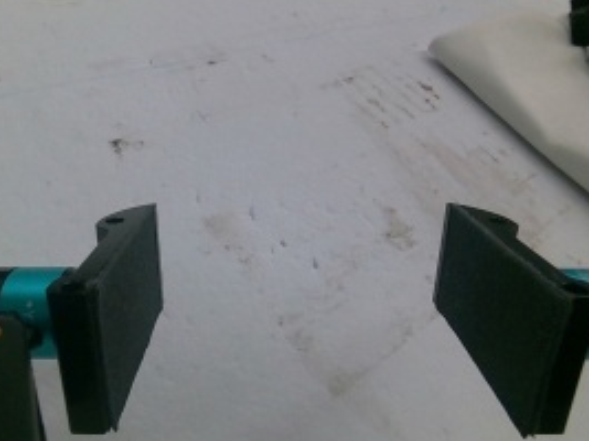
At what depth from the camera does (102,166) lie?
0.562ft

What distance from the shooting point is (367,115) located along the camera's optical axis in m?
0.25

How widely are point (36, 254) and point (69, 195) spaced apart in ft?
0.09

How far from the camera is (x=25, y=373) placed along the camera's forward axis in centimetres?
5.7

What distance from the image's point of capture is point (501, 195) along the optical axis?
9.29 inches

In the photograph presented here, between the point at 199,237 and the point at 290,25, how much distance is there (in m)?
0.17

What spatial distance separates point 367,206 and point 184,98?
3.65 inches

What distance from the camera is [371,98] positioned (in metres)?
0.26

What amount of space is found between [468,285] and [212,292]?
0.271 feet

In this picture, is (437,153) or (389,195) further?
(437,153)

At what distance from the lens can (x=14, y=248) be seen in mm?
141

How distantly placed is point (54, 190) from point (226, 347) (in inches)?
3.15

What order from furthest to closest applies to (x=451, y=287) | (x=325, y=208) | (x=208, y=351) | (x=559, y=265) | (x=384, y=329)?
(x=559, y=265)
(x=325, y=208)
(x=384, y=329)
(x=208, y=351)
(x=451, y=287)

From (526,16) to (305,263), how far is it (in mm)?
268

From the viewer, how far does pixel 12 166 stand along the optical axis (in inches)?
6.24

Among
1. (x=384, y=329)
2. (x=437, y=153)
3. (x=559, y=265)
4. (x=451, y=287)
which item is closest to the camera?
(x=451, y=287)

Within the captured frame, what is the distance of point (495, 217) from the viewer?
0.11 m

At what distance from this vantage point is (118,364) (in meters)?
0.08

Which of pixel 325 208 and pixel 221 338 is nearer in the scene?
pixel 221 338

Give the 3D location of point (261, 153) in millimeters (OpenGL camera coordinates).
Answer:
(-14, 28, -203)

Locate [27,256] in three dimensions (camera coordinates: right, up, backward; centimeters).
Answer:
(-8.2, -1.1, -14.0)

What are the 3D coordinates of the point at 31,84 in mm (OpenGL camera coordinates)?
(-106, 55, -185)
